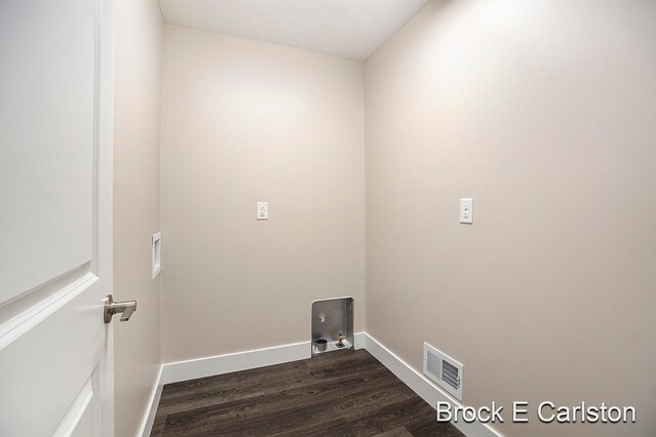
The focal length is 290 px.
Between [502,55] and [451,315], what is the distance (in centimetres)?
133

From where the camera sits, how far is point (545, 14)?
3.83 feet

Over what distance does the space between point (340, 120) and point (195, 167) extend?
3.88ft

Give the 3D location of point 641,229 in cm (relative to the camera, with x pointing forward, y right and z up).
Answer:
(93, 99, -3)

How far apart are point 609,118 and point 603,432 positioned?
1.08 m

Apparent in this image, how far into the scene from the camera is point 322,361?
2.26 m

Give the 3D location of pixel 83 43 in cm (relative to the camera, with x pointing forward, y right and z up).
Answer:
(56, -46, 33)

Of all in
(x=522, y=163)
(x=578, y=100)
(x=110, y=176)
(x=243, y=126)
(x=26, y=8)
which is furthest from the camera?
(x=243, y=126)

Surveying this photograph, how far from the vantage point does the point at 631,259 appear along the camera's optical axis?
948 mm

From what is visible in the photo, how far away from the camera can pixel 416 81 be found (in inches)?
74.7

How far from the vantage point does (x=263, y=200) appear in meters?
2.19

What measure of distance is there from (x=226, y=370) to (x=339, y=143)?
6.34 ft

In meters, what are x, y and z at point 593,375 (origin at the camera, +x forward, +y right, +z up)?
(1.05, 0.95, -0.56)

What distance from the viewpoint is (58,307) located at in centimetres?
45

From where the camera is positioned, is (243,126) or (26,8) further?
(243,126)

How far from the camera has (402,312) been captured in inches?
80.4

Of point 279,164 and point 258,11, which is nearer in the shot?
point 258,11

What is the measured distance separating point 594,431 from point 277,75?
256 centimetres

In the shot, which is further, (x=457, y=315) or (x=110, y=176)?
(x=457, y=315)

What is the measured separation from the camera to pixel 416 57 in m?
1.90

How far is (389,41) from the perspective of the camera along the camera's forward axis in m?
2.16

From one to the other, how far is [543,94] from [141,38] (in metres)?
1.76

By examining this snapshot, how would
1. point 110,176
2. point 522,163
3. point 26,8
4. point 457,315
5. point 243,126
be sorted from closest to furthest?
point 26,8, point 110,176, point 522,163, point 457,315, point 243,126
